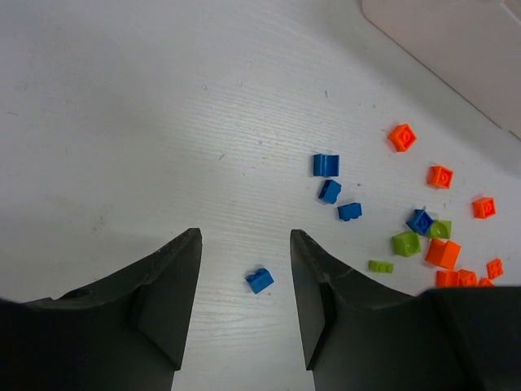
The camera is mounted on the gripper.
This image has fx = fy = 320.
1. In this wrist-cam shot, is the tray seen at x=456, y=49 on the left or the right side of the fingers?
right
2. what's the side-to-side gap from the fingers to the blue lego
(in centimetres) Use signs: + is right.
+0.4
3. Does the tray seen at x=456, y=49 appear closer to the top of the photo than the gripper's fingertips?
yes
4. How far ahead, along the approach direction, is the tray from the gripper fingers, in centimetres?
14.5
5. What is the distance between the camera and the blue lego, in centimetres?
21.6
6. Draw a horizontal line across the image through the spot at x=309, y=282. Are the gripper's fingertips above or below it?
above
